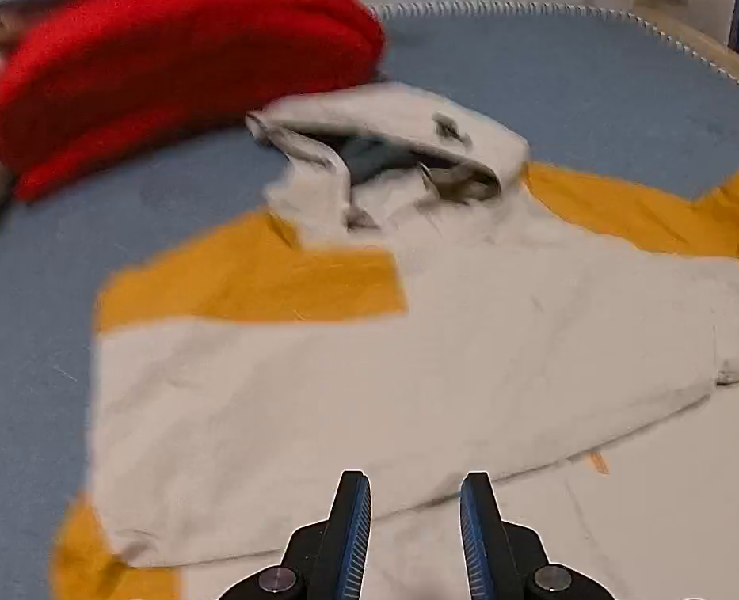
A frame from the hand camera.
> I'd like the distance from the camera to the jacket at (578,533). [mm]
~235 mm
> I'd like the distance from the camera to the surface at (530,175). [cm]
~46.3 cm
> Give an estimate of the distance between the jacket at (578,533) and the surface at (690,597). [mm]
~81 mm
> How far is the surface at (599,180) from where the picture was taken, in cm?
~46.7 cm
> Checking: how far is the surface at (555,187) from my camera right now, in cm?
~45.2 cm
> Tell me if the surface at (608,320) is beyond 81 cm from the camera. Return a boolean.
False
